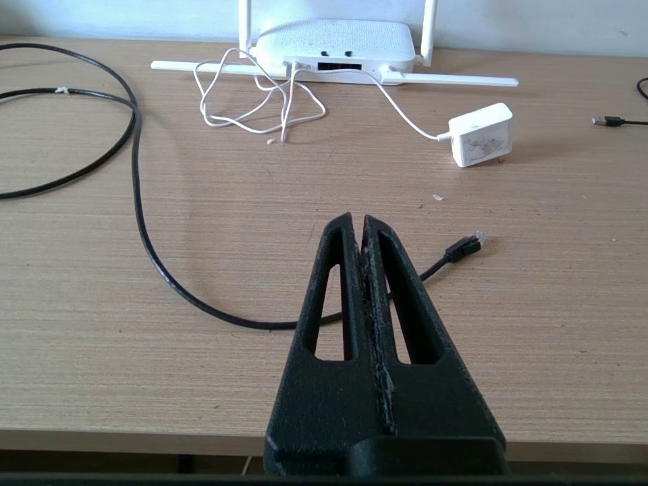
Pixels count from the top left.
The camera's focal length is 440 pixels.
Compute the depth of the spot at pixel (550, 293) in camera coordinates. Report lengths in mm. 361 mm, roughly.
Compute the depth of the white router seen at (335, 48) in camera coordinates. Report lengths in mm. 574 mm, roughly.
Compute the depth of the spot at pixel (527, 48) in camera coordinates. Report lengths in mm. 654 mm, roughly.
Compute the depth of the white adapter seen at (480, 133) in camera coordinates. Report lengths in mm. 434 mm, roughly.
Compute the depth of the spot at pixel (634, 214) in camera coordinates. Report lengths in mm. 431 mm, roughly.
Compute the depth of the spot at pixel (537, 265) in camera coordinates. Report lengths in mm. 380 mm, roughly.
